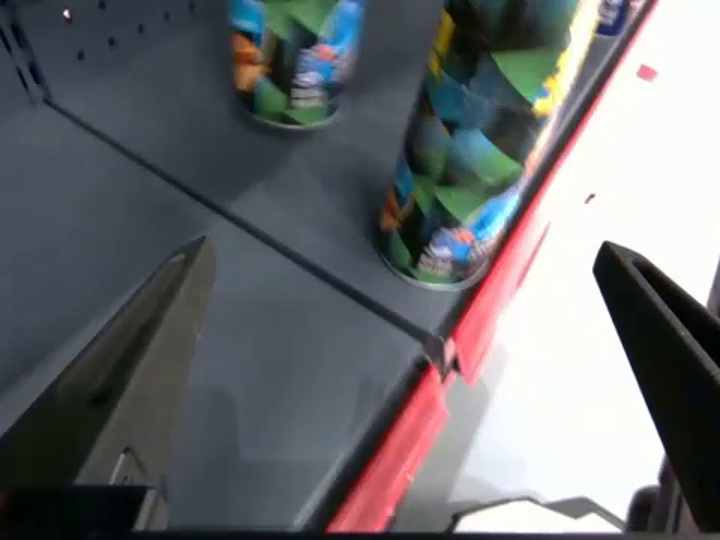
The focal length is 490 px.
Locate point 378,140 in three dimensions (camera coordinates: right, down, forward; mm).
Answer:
(13, -87, 337)

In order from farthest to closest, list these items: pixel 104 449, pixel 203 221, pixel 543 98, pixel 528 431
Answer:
pixel 528 431 > pixel 203 221 > pixel 543 98 > pixel 104 449

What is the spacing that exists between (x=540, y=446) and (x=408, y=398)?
3.463 ft

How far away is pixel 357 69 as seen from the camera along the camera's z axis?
1.272 feet

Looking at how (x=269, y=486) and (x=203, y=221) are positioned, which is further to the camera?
(x=203, y=221)

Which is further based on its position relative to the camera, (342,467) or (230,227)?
(230,227)

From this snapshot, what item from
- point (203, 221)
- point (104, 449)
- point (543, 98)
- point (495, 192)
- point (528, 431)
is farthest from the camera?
point (528, 431)

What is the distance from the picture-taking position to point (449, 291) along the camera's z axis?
0.267 m

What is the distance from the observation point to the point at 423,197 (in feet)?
0.756

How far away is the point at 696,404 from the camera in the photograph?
88 mm

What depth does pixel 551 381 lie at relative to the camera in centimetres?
125.4

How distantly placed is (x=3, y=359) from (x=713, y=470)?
25.1 cm

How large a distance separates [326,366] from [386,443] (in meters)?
0.044

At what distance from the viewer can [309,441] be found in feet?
0.683

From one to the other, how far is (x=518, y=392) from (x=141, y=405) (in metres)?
1.260

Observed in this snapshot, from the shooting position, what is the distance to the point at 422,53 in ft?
1.369

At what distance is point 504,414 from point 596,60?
93.6 cm

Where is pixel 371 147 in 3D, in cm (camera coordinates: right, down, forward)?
(0.8, -8.0, 33.2)

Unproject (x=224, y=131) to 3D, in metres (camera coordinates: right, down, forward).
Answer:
(-0.087, -0.088, 0.323)

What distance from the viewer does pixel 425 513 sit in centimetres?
103.6

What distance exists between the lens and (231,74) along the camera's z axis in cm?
36.0

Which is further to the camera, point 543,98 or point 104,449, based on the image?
point 543,98

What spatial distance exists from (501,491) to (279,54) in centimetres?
106.5
